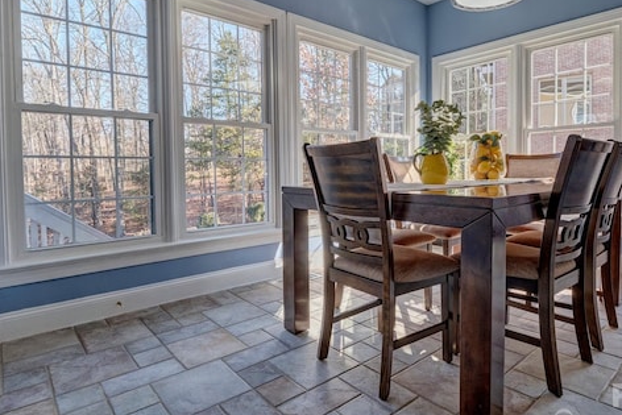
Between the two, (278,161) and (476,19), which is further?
(476,19)

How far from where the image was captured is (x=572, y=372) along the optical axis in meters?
1.78

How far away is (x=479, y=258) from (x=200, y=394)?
127cm

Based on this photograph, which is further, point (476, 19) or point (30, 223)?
point (476, 19)

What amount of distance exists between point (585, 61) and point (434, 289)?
267 centimetres

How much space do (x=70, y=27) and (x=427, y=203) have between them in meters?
2.43

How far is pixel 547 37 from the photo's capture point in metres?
3.64

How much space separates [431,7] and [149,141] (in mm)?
3783

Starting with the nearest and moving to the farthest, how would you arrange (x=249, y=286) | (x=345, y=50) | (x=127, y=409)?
(x=127, y=409), (x=249, y=286), (x=345, y=50)

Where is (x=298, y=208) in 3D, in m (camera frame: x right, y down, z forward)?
(-0.07, 0.00, 2.21)

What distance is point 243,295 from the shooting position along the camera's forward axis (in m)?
2.98

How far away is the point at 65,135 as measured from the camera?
8.08ft

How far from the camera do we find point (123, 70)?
2.64m

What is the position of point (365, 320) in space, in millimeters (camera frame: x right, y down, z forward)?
(341, 688, 2445)

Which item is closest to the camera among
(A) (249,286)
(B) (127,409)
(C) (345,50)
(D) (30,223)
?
(B) (127,409)

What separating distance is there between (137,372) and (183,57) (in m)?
2.11

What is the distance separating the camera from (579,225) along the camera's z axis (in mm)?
1681

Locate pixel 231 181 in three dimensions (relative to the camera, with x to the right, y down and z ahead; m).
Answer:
(-0.64, -0.22, 3.20)

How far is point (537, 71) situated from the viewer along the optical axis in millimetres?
3848

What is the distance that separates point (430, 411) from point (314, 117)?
9.07 ft

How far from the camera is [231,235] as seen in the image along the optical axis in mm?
3147

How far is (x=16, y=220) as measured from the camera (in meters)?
2.31

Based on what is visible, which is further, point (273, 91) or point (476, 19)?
point (476, 19)
